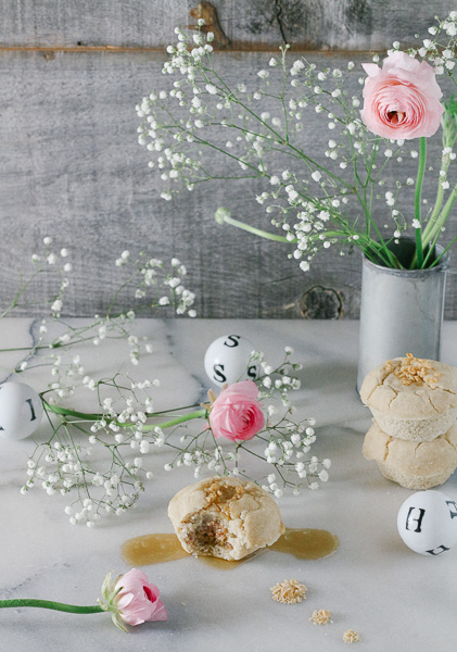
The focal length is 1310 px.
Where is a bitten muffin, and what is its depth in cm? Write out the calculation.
Position in the image: (225, 518)
Edges: (168, 514), (282, 523)
Apparent size = sqrt((282 - 168)^2 + (523 - 514)^2) = 114 px
Real size: about 7.4 cm
Distance from the camera = focal length * real size / apparent size = 1310 * 7.4 / 114 = 85.0 cm
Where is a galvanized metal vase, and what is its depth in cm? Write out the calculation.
Position in the image: (401, 311)
Edges: (358, 390), (436, 246)
Apparent size = sqrt((436 - 358)^2 + (390 - 246)^2) = 164 px
Real size: about 12.0 cm
Distance from the camera = focal length * real size / apparent size = 1310 * 12.0 / 164 = 95.9 cm
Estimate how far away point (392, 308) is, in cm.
95.3
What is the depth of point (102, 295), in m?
1.13
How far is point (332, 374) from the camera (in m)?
1.03
